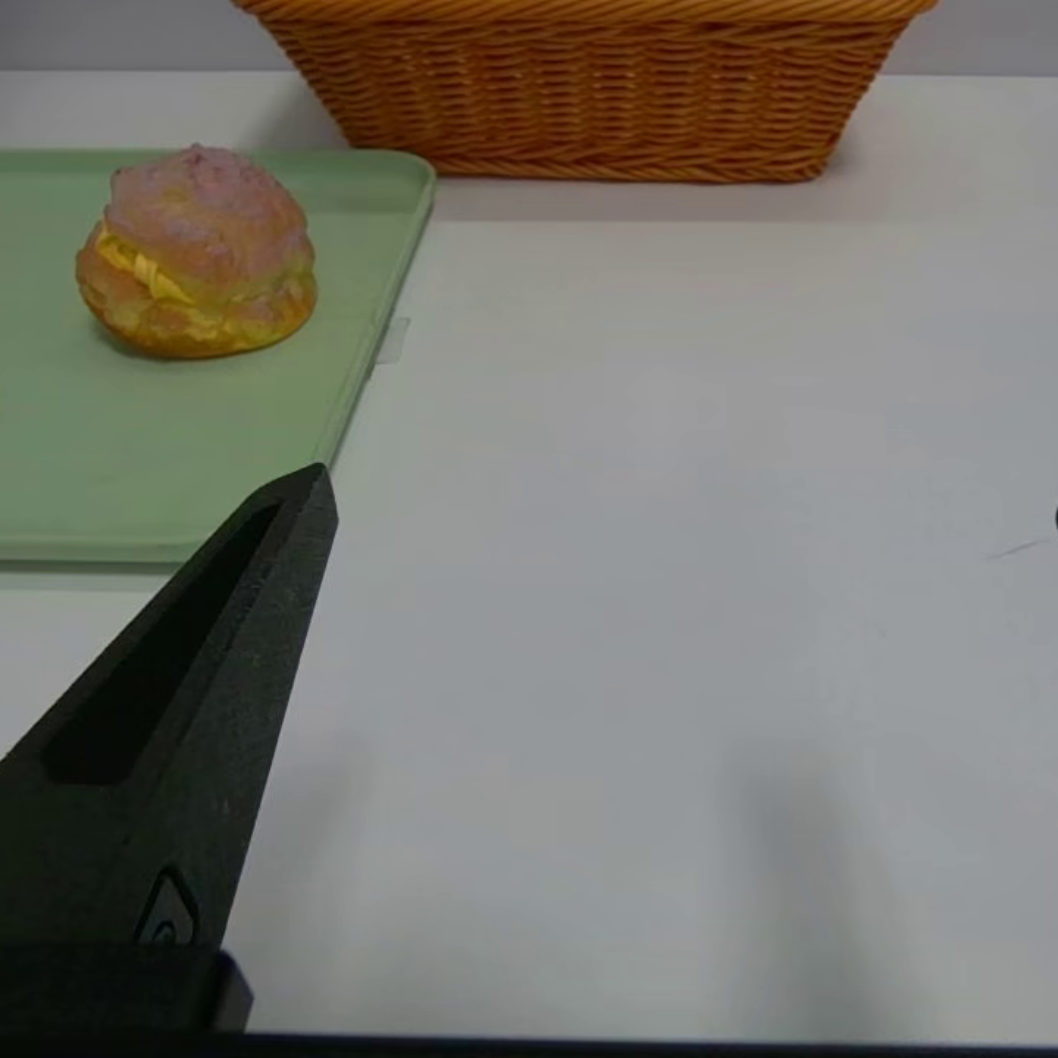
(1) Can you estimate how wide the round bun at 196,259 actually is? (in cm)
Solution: Roughly 7.9 cm.
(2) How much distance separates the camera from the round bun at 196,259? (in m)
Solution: Roughly 0.313 m.
